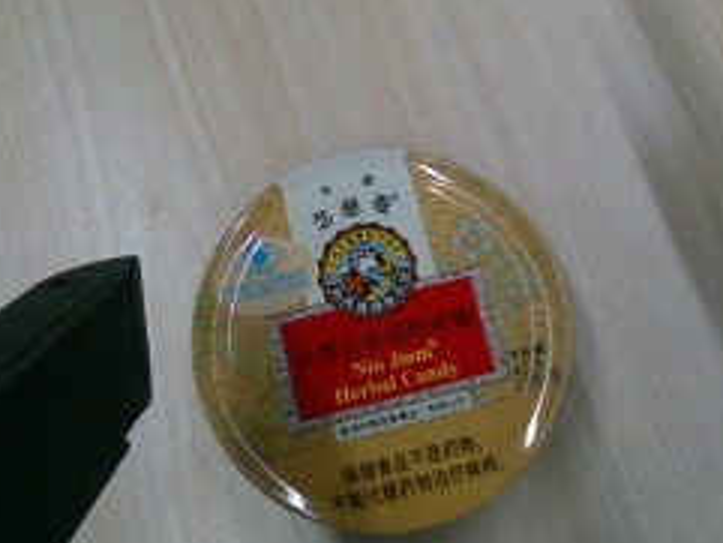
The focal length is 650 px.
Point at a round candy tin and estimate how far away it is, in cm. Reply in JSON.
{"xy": [379, 319], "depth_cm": 12.2}
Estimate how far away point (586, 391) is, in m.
0.140
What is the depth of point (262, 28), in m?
0.159
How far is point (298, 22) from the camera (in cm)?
16.0
